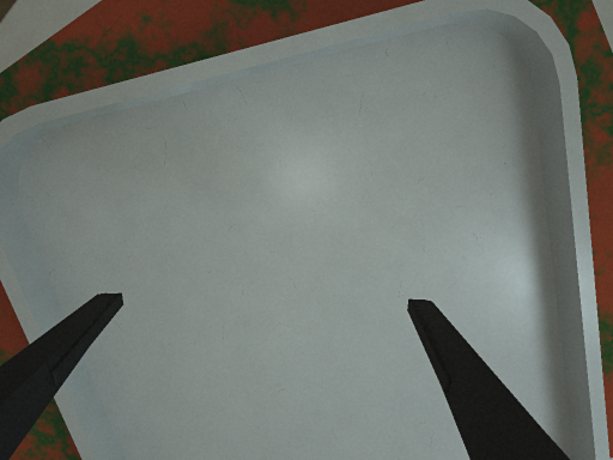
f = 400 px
1. Which is at a greater distance from the camera, the surface at (325,36) or the tray @ (315,240)?
1) the surface at (325,36) 2) the tray @ (315,240)
2
2. Which is at a greater distance from the camera, the surface at (194,78) or the surface at (284,393)?
1) the surface at (284,393) 2) the surface at (194,78)
1
3. Estimate how far the tray @ (315,240) lies from the surface at (12,327) in the physical scene.
1) 9.7 centimetres 2) 17.5 centimetres
2
4. I need the actual distance from the surface at (560,423) to the surface at (284,393), not the on-screen one.
1) 16.4 centimetres 2) 35.8 centimetres
1
5. Along the viewing direction, how far away is the surface at (578,358)?
1) 21.1 centimetres 2) 40.5 centimetres 3) 77.6 centimetres 4) 11.0 centimetres
1
6. Depth estimate for the surface at (560,423), please.
1) 42.4 centimetres 2) 23.7 centimetres
2
7. How far does the surface at (12,327) lie from the point of view of this shot?
1) 76.6 centimetres 2) 41.3 centimetres 3) 22.3 centimetres
3
8. Depth of the surface at (173,370) from the viewer?
1) 4.8 centimetres 2) 10.4 centimetres 3) 22.6 centimetres 4) 49.2 centimetres
3
